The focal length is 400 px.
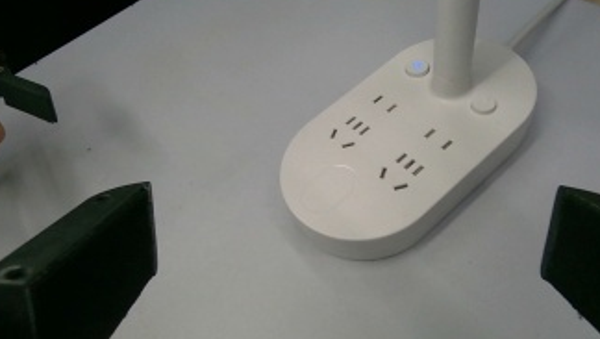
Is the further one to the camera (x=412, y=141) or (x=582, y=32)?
(x=582, y=32)

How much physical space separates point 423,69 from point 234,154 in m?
0.15

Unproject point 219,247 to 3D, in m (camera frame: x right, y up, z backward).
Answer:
(-0.053, -0.051, -0.266)

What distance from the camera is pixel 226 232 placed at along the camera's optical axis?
0.886 feet

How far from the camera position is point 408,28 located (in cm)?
33.7

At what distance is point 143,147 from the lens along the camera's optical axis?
337 mm

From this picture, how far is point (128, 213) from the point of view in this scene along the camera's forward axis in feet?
0.27

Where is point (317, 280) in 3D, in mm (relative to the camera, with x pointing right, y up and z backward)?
(10, -65, -237)

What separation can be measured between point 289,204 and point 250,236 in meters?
0.05

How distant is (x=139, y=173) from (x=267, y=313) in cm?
16.1

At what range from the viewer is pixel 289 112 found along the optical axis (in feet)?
1.04

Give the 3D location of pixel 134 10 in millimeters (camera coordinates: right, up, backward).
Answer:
(-195, 187, -472)

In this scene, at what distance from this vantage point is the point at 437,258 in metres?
0.23

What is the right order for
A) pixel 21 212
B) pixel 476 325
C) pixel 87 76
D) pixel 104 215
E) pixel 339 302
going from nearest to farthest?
pixel 104 215, pixel 476 325, pixel 339 302, pixel 21 212, pixel 87 76

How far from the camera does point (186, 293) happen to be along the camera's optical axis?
25.3 centimetres

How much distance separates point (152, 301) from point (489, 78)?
0.834ft

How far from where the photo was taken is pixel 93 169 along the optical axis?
33.6 centimetres

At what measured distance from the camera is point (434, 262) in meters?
0.23

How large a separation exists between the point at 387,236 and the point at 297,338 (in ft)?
0.25

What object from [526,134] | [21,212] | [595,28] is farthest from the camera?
[21,212]

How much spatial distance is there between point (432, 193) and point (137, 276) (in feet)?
0.55

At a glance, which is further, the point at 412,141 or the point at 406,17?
the point at 406,17

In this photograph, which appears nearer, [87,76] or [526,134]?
[526,134]
